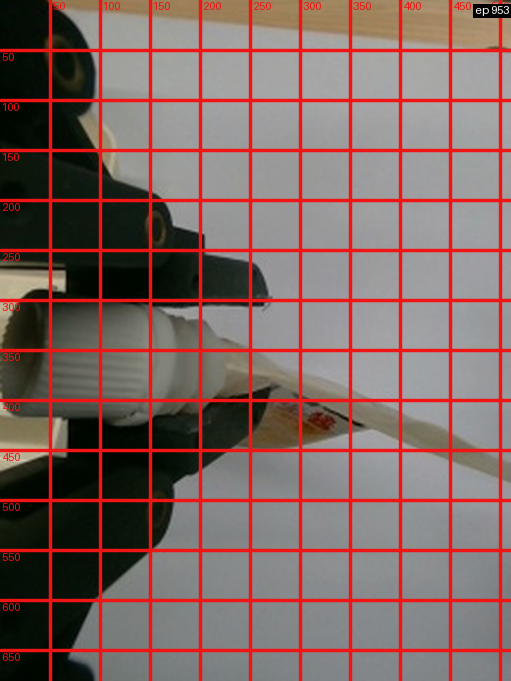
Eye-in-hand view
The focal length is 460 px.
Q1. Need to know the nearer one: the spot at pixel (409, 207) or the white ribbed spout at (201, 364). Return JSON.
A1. {"result": "white ribbed spout at (201, 364)"}

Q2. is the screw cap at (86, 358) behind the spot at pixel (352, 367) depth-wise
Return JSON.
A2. {"result": false}

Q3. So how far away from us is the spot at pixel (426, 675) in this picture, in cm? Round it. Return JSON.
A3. {"result_cm": 26}

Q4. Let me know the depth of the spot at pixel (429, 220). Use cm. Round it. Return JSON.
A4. {"result_cm": 33}

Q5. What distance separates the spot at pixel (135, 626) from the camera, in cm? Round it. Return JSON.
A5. {"result_cm": 27}

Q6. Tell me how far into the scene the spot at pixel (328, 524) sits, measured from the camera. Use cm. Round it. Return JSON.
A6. {"result_cm": 28}

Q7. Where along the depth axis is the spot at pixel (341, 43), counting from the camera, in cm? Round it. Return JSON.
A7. {"result_cm": 37}

